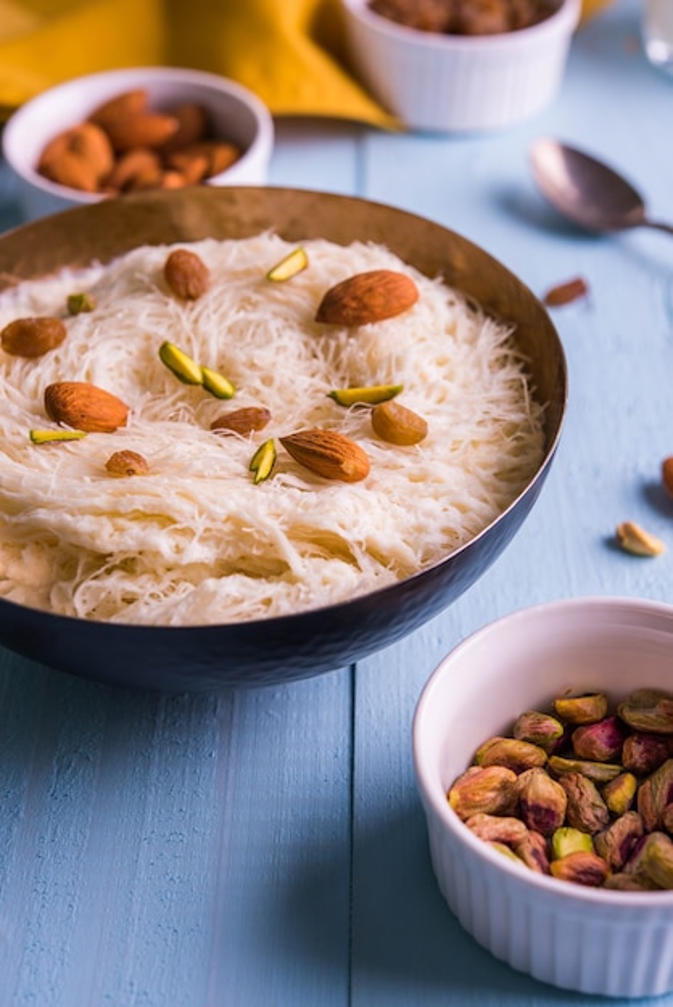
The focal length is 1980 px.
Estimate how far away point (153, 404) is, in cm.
44.6
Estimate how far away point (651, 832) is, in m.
0.382
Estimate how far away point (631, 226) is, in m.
0.567
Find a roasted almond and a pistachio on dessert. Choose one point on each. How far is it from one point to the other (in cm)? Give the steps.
Roasted almond: at (367, 298), depth ≈ 45.0 cm
Pistachio on dessert: at (366, 394), depth ≈ 43.6 cm
Offset in the image plane ≈ 2.3 cm
Depth offset = 45.0 − 43.6 = 1.4 cm
Total distance = √(offset in the image plane² + depth offset²) = √(2.3² + 1.4²) = 2.7 cm
